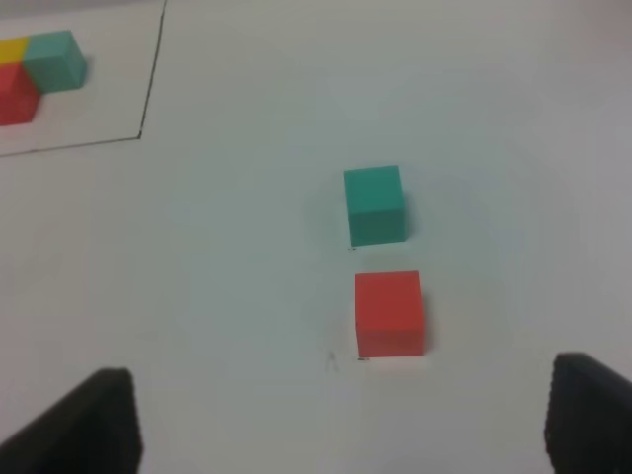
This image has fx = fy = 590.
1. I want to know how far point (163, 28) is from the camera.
In this image, the depth of point (163, 28) is roughly 63.0 cm.
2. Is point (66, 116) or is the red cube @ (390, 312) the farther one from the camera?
Between the red cube @ (390, 312) and point (66, 116), the one that lies farther from the camera is point (66, 116).
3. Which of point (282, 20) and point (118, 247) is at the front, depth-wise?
Of point (282, 20) and point (118, 247), the camera is closer to point (118, 247).
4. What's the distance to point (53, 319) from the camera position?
From where the picture was taken, point (53, 319) is about 41.1 cm away.
